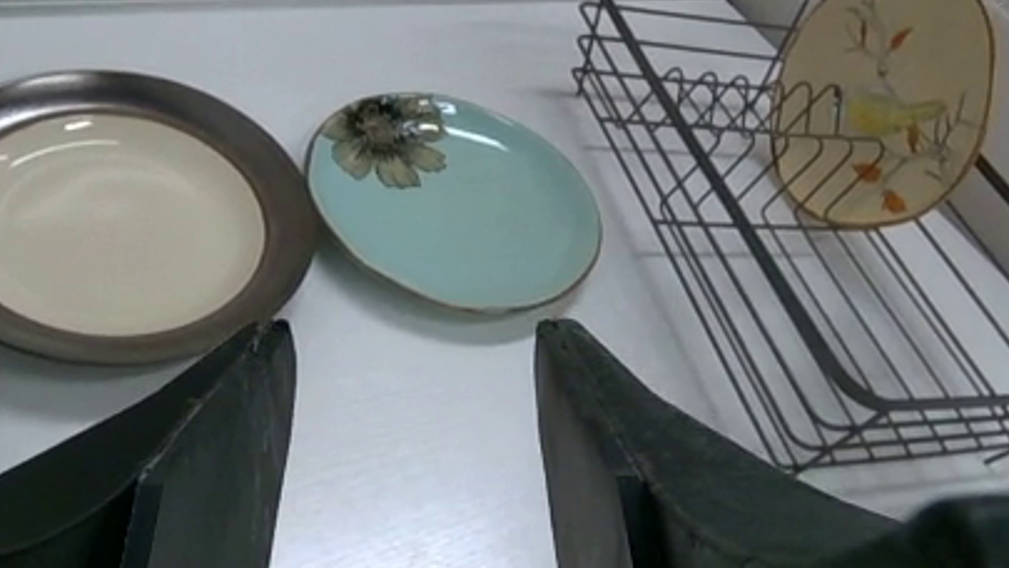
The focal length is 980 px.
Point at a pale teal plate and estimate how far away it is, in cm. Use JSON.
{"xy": [444, 195], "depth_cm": 65.0}
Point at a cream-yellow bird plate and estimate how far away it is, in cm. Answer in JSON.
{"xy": [885, 71], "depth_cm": 70.5}
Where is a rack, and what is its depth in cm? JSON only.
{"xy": [880, 345], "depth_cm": 69.2}
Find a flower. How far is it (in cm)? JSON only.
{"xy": [382, 133], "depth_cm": 66.6}
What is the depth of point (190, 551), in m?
0.09
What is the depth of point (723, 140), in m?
0.82
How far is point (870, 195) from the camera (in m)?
0.71
